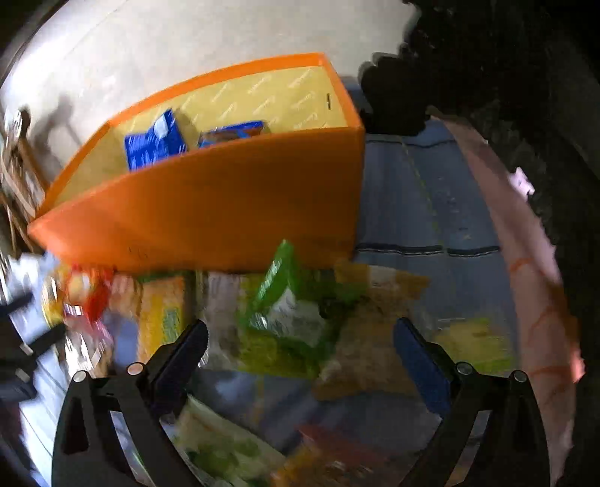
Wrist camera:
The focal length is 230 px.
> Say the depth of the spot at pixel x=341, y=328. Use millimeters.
Around 136 mm.
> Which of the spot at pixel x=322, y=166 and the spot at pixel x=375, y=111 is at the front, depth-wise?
The spot at pixel x=322, y=166, I think.
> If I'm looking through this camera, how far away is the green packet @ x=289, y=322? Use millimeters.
It's 130 mm away.
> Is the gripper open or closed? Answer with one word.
Open
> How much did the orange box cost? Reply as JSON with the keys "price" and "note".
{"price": null, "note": "The photo doesn't show what the box cost, so I can't tell."}
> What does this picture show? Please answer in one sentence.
A gripper's two dark fingers reach over assorted colourful packets lying on blue fabric, next to an orange box with blue packets inside.
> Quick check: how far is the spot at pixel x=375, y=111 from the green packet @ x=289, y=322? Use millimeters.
Approximately 276 mm.
